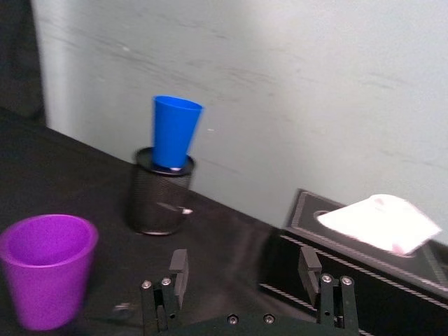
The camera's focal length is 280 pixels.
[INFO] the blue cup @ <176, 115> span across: 48 mm
